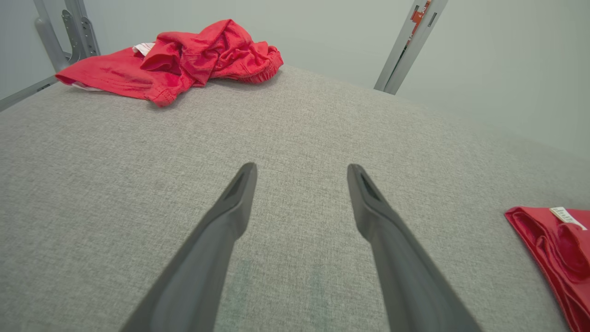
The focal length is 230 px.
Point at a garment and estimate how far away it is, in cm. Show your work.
Location: (189, 58)
Edges: (87, 88), (267, 44)
Span in the image = sqrt((267 - 87)^2 + (88 - 44)^2) = 185 px
Real span: about 22.3 cm
Depth = focal length * real span / span in the image = 230 * 22.3 / 185 = 27.7 cm
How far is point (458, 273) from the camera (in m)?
0.173
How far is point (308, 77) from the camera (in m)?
0.384
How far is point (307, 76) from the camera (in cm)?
38.6
